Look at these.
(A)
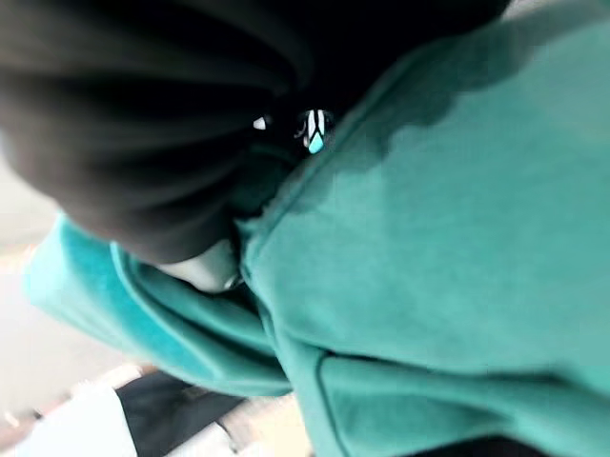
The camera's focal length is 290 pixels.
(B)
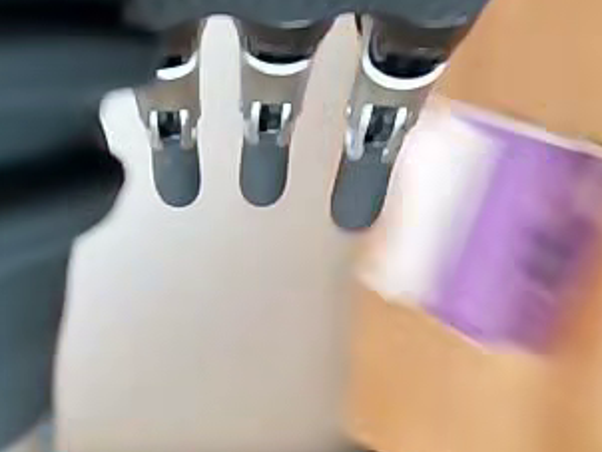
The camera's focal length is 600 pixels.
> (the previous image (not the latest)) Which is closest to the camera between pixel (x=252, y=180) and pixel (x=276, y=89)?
pixel (x=276, y=89)
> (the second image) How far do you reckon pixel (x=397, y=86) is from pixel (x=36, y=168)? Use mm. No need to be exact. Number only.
93
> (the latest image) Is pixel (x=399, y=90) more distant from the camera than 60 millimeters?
Yes
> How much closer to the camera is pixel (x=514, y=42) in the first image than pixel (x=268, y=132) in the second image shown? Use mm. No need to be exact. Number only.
99
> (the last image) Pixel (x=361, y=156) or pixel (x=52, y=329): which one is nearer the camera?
pixel (x=52, y=329)
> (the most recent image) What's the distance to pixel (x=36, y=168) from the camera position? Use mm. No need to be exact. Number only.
62
